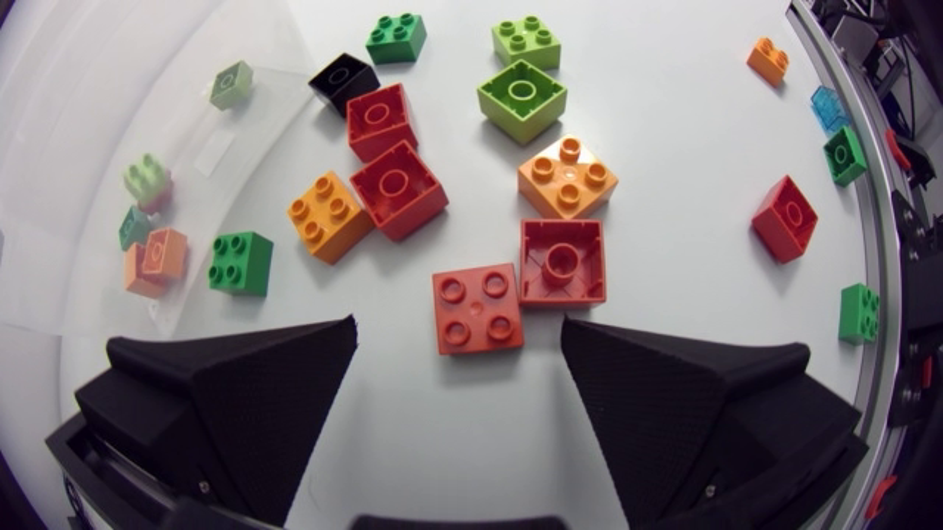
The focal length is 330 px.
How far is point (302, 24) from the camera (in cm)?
25.0
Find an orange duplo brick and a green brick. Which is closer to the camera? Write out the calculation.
Orange duplo brick: at (568, 183), depth ≈ 12.7 cm
Green brick: at (240, 265), depth ≈ 14.7 cm
Depths: 12.7 < 14.7
Answer: orange duplo brick
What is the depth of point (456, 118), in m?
0.17
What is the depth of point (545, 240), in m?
0.13
